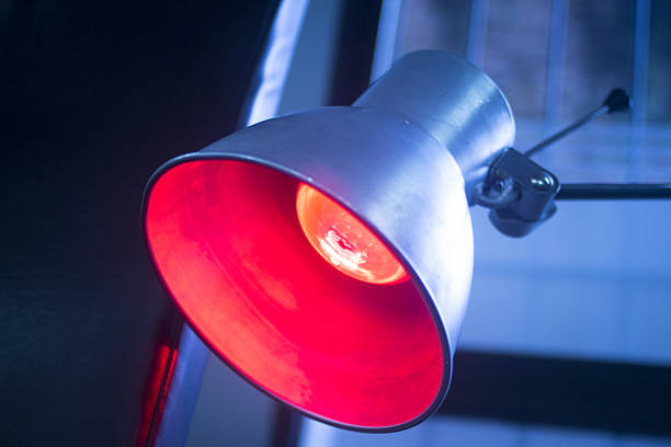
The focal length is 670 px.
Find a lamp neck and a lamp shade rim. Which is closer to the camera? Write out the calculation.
Lamp neck: at (447, 109), depth ≈ 41.2 cm
Lamp shade rim: at (372, 226), depth ≈ 28.6 cm
Comparison: 28.6 < 41.2
Closer: lamp shade rim
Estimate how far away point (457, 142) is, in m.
0.40
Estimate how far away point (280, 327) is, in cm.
40.7
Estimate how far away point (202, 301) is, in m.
0.39
